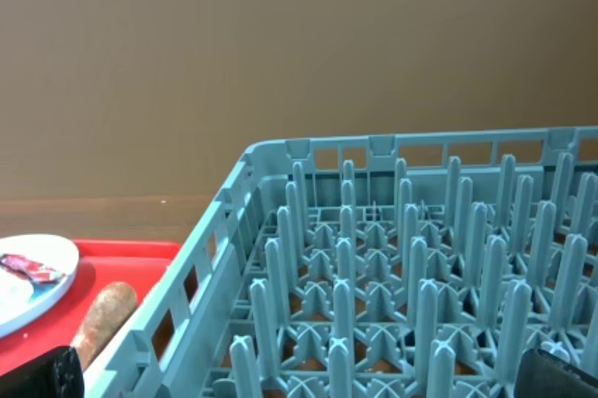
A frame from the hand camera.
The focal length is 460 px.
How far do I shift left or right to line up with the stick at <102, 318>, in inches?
left 6.6
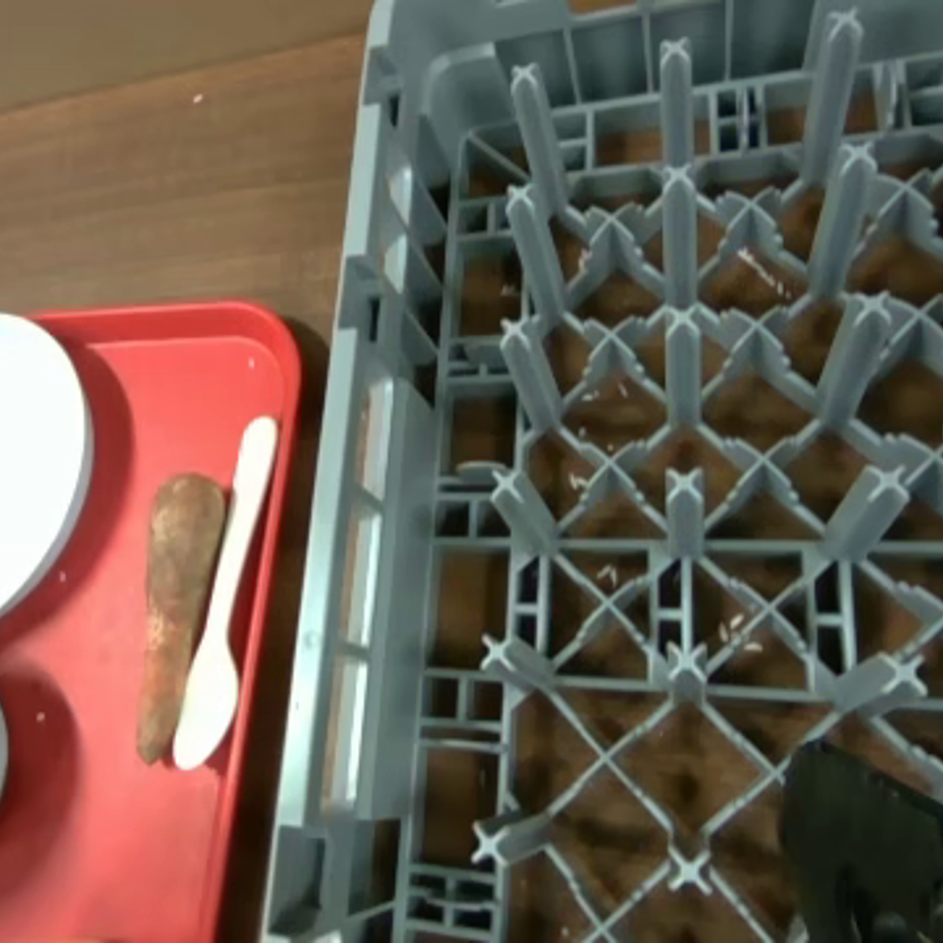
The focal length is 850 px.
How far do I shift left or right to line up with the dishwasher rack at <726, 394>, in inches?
right 5.4
